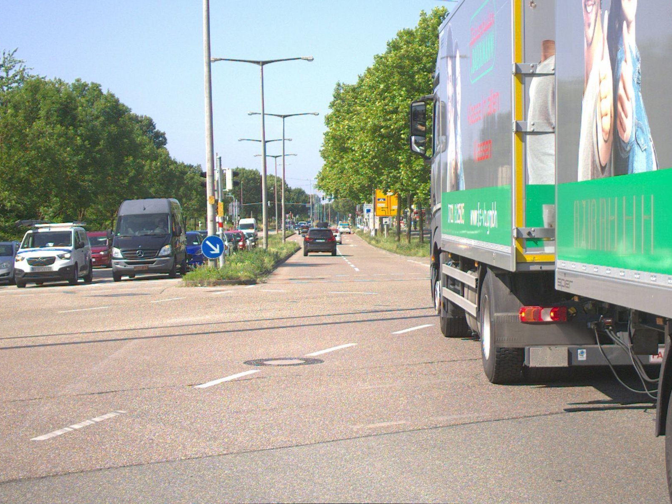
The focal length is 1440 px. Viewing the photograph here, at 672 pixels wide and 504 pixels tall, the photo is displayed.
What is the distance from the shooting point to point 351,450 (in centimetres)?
971

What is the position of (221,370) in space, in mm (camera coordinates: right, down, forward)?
(-1170, 1202, 14756)

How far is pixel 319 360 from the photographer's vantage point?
15.7 m

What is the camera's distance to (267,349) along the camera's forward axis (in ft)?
55.3

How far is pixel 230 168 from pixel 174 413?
28.6 m

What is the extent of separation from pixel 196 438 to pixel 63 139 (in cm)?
6450

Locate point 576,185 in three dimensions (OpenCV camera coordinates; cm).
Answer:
(144, -39, 861)

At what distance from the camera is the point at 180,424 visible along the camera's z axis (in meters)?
11.0

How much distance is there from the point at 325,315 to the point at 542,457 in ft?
43.3

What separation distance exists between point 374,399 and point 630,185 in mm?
5311

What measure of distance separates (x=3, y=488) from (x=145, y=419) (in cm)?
278

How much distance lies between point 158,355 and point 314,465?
7576 millimetres

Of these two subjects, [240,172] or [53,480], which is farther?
[240,172]

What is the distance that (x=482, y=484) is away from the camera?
8300mm

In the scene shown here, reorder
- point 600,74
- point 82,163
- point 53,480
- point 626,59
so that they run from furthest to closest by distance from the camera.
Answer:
1. point 82,163
2. point 53,480
3. point 600,74
4. point 626,59

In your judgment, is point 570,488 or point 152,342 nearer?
point 570,488

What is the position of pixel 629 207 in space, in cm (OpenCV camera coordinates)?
(151, -23, 738)

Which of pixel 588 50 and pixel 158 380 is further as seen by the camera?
pixel 158 380

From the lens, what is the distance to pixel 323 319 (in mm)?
21373

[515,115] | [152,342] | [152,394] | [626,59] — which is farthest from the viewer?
[152,342]

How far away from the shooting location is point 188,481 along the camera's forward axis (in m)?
8.72

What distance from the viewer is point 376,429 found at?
34.6 ft

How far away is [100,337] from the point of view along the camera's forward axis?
19167 mm
